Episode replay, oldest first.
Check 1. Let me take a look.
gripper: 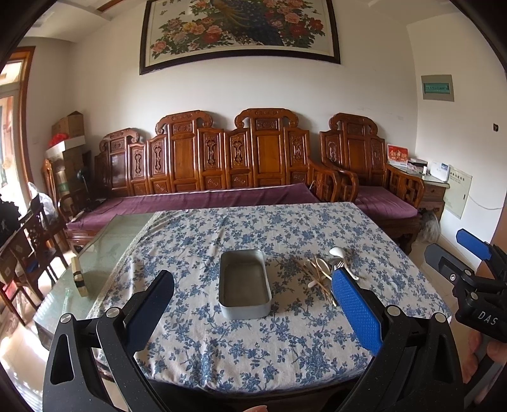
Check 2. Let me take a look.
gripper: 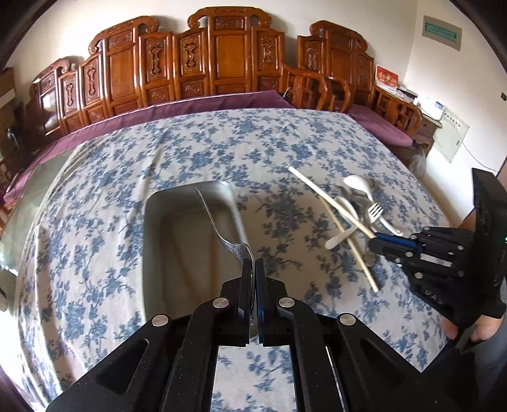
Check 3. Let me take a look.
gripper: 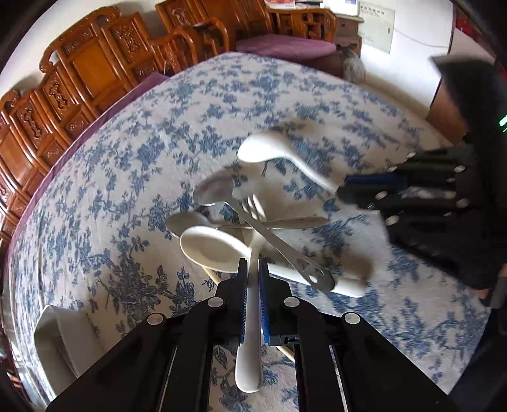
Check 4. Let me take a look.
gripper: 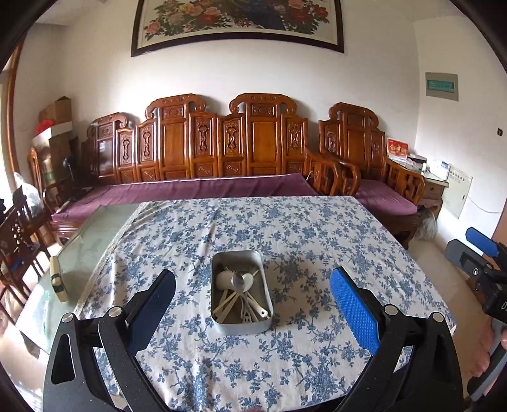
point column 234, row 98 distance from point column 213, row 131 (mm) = 297
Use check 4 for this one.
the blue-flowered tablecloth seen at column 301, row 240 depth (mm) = 621
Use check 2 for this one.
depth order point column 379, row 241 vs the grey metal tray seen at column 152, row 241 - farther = grey metal tray seen at column 152, row 241
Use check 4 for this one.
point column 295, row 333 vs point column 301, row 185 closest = point column 295, row 333
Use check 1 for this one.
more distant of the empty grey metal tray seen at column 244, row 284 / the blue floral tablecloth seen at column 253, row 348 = empty grey metal tray
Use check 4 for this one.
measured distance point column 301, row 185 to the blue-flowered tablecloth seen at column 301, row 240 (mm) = 752
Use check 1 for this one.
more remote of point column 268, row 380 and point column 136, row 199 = point column 136, row 199
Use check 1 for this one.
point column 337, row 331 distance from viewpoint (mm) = 361
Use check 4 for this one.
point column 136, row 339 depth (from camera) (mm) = 61
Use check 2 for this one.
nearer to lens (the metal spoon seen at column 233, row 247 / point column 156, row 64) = metal spoon seen at column 233, row 247
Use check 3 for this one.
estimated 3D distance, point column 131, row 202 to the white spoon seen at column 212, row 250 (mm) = 137
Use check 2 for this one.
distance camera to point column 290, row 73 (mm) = 902
